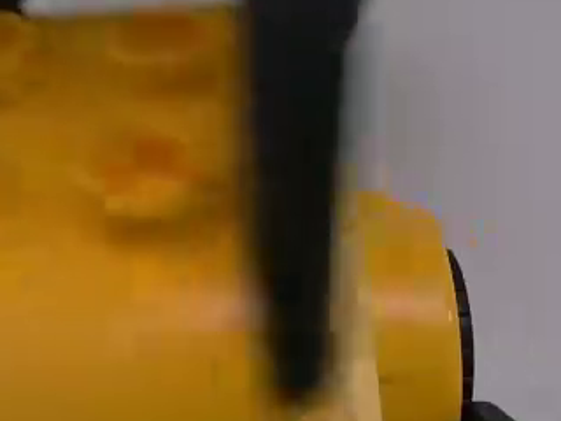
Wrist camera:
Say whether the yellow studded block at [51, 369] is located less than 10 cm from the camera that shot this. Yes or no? yes
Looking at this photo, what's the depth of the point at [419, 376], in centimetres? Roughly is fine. 8 cm
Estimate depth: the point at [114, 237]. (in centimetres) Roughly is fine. 5 cm
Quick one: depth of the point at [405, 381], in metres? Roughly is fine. 0.08 m
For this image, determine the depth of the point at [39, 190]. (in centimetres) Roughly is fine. 5 cm
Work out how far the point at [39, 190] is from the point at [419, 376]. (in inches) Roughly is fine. 2 in
